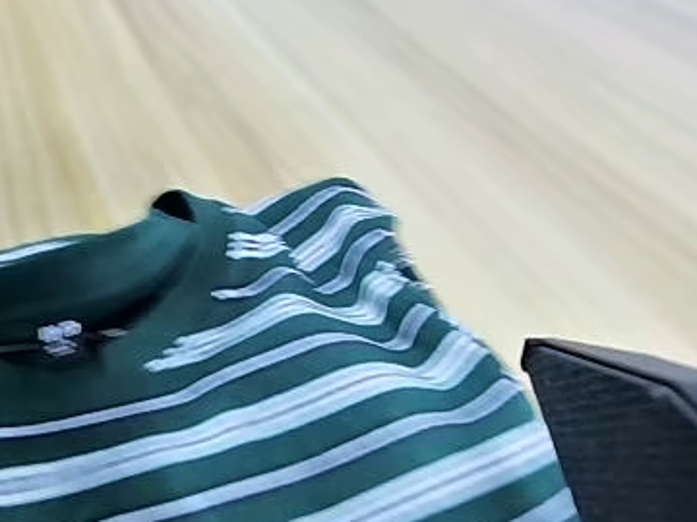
The spot at (266,244) is how far from the camera? Use a full sentence.
Answer: The estimated depth of the spot at (266,244) from the camera is 20.7 centimetres.
Report the depth value at the small white tag @ (57,337). Use a full sentence.
Answer: The small white tag @ (57,337) is at a depth of 15.6 centimetres.
Judging by depth only, is the striped T-shirt @ (237,468) nearer to the viewer than the spot at (206,16)? (yes/no)
Answer: Yes
Work out which of the spot at (169,89) and the spot at (457,221) is closer to the camera. Use a full sentence.
Answer: Of the spot at (169,89) and the spot at (457,221), the lower depth value goes to the spot at (457,221).
What's the distance to the spot at (295,399) from the camera position? Use a full sentence.
Answer: The camera sees the spot at (295,399) at a depth of 16.0 centimetres.
